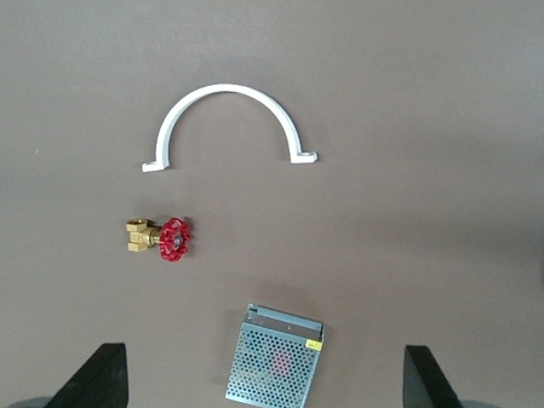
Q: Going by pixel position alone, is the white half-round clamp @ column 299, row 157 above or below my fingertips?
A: Above
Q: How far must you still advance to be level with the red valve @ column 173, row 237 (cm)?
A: 37.7 cm
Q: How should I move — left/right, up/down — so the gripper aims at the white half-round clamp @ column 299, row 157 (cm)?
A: Right 1.5 cm, up 7.1 cm
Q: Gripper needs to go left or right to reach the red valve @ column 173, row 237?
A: Left
